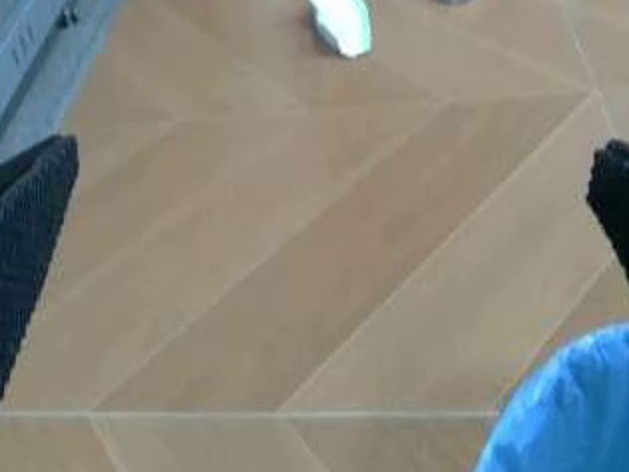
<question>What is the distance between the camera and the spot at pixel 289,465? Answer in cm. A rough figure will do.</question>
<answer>About 60 centimetres.</answer>
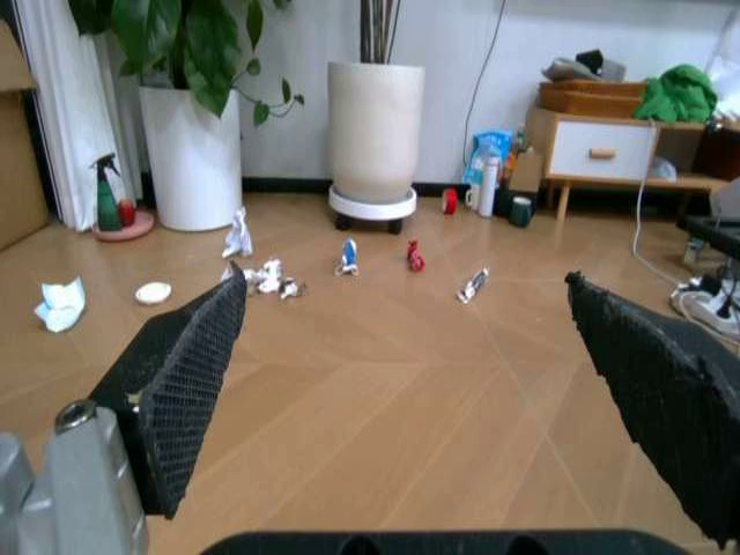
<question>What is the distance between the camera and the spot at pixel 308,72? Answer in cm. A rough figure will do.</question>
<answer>About 181 centimetres.</answer>
